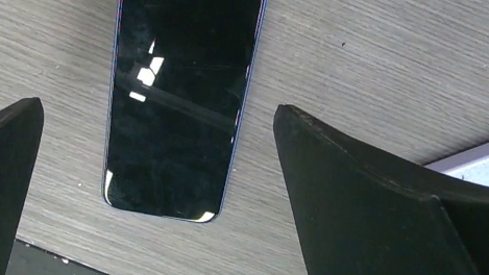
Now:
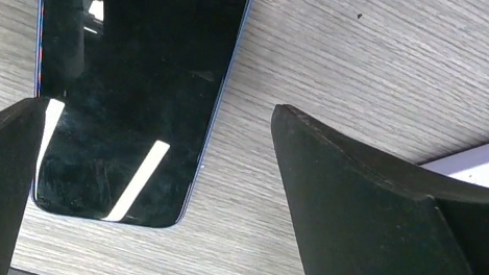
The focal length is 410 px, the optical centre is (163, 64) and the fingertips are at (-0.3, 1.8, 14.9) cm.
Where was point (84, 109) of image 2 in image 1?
[143, 118]
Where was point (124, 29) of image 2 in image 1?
[171, 57]
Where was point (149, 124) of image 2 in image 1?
[191, 130]
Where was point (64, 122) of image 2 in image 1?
[127, 128]
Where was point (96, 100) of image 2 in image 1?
[152, 111]
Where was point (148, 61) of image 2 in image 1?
[189, 81]
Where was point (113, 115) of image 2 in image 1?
[164, 122]
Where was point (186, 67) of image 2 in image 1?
[215, 84]
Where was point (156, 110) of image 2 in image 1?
[196, 118]
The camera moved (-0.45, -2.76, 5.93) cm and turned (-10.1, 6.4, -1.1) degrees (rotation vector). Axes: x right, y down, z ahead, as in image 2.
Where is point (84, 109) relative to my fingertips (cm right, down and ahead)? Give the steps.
Same point in image 1: (143, 118)
Lens distortion: small
Without the rotation = (143, 118) rotated by (10.1, -6.4, 1.1) degrees = (97, 45)
Parallax in y = 45 − 109 = -64 px
Pixels from centre = 45 − 64 = -19 px
Depth = (focal length × move down − pixels from centre × move ahead) ÷ parallax = (410 × (-2.76) − (-19) × 5.93) ÷ (-64) = (-1131.6 − (-112.67)) ÷ (-64) = -1018.93 ÷ (-64) = 15.9 cm
Right of the camera = (x − centre x) × depth ÷ focal length = (84 − 163) × 15.9 ÷ 410 = -3.1 cm
Down from the camera = (y − centre y) × depth ÷ focal length = (109 − 64) × 15.9 ÷ 410 = 1.7 cm
Offset = (right, down, depth) − fingertips = (-3.1, 1.7, 15.9) − (-0.3, 1.8, 14.9) = (-2.8, -0.1, 1.0) cm
Is that point where the fingertips would close? maybe
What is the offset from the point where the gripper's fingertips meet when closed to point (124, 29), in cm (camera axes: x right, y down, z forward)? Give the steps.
Same point in image 1: (171, 57)
Lens distortion: small
Without the rotation = (171, 57) rotated by (10.1, -6.4, 1.1) degrees = (126, -17)
Parallax in y = -17 − 29 = -46 px
Pixels from centre = -17 − 64 = -81 px
Depth = (focal length × move down − pixels from centre × move ahead) ÷ parallax = (410 × (-2.76) − (-81) × 5.93) ÷ (-46) = (-1131.6 − (-480.33)) ÷ (-46) = -651.27 ÷ (-46) = 14.2 cm
Right of the camera = (x − centre x) × depth ÷ focal length = (124 − 163) × 14.2 ÷ 410 = -1.4 cm
Down from the camera = (y − centre y) × depth ÷ focal length = (29 − 64) × 14.2 ÷ 410 = -1.2 cm
Offset = (right, down, depth) − fingertips = (-1.4, -1.2, 14.2) − (-0.3, 1.8, 14.9) = (-1.1, -3.0, -0.7) cm
Is that point where the fingertips would close? no
